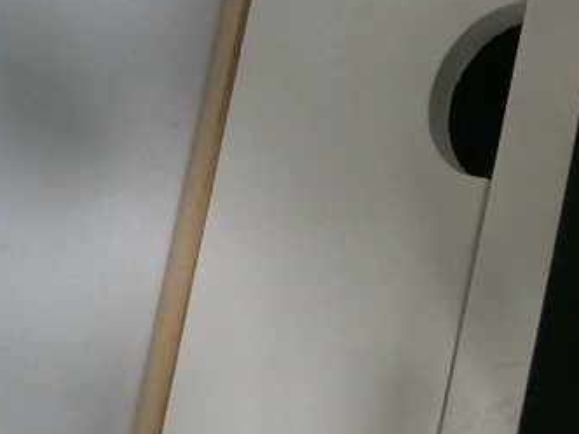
depth from camera for the point at (x=311, y=281)
(Unit: centimeters) Just the number.
18.2
At what distance from the camera does the point at (x=190, y=74) appear? (Unit: centimeters) Just the number.
24.4
how much further back is the point at (x=100, y=237) compared to the point at (x=363, y=56)
(Unit: centimeters) Just the number.
3.6
depth from camera for the point at (x=300, y=7)
(Unit: centimeters) Just the number.
21.2
Find out if the point at (x=9, y=169) is farther than 10 centimetres from the camera
yes
In this picture, how far from the camera is the point at (x=88, y=206)? (Unit: centimeters) Just the number.
22.0
How far is the point at (x=300, y=7) from the point at (x=9, y=169)? (Unit: centimeters) Just the number.
9.7
